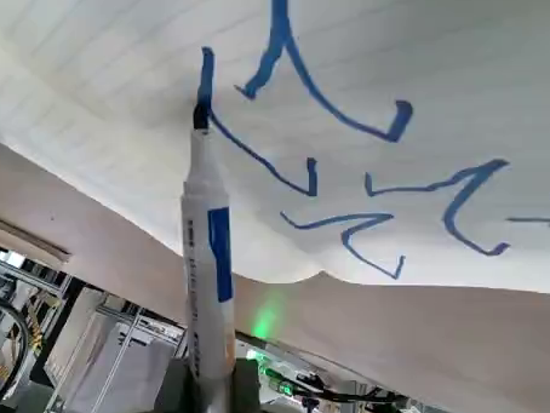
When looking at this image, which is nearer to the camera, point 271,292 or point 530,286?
point 530,286

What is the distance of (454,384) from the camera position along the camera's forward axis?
0.47 metres

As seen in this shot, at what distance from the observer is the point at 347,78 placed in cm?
10.4

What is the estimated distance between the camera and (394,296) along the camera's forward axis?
10.77 inches

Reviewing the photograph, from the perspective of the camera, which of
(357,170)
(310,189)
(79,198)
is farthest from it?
(79,198)

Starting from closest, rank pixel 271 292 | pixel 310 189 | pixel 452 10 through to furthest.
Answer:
1. pixel 452 10
2. pixel 310 189
3. pixel 271 292

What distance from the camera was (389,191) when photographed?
14.4cm

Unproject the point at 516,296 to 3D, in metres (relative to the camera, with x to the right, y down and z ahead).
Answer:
(0.100, 0.037, 0.201)

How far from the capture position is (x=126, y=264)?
1.911ft

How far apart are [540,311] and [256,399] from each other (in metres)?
0.15

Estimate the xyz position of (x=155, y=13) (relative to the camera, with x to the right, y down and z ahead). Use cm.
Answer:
(-2.7, -4.4, 10.5)

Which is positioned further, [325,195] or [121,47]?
[325,195]

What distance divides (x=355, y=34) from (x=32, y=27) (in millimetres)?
92

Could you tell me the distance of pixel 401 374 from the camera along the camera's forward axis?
55.8 cm

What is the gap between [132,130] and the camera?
0.17 m

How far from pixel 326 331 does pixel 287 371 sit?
42.4 cm

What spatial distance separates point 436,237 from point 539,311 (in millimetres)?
84

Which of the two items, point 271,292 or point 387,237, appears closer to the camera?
point 387,237

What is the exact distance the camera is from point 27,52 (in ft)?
0.46

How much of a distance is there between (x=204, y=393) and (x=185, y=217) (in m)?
0.05

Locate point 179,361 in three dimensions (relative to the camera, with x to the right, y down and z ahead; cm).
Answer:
(-2.9, 4.7, 14.1)

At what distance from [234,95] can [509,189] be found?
2.90 inches

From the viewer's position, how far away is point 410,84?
99mm
